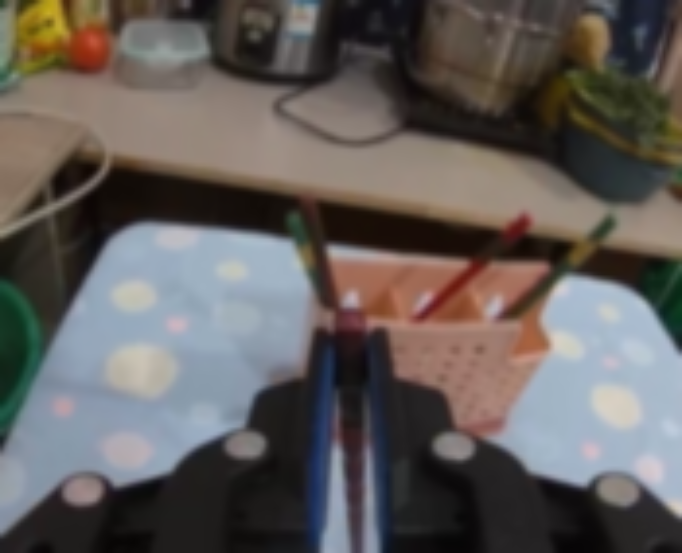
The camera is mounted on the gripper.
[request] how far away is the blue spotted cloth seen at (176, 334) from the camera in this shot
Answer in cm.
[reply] 46.3 centimeters
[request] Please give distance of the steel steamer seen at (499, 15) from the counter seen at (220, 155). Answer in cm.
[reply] 45.4 centimeters
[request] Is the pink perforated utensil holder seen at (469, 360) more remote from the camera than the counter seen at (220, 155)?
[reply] No
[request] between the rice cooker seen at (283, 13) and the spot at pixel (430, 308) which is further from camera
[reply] The rice cooker seen at (283, 13)
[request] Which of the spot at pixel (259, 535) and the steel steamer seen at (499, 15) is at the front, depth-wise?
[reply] The spot at pixel (259, 535)
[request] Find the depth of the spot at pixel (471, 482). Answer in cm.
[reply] 7.2 centimeters
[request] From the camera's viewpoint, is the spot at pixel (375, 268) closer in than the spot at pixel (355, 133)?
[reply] Yes
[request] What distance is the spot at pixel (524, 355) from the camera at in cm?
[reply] 37.3 centimeters
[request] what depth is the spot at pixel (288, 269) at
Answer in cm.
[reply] 56.2 centimeters
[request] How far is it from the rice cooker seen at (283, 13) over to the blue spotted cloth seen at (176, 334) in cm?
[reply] 56.1 centimeters
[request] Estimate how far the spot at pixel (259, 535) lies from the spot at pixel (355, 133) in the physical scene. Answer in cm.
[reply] 74.3 centimeters
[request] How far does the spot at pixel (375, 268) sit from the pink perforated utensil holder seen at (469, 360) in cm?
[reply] 9.2 centimeters
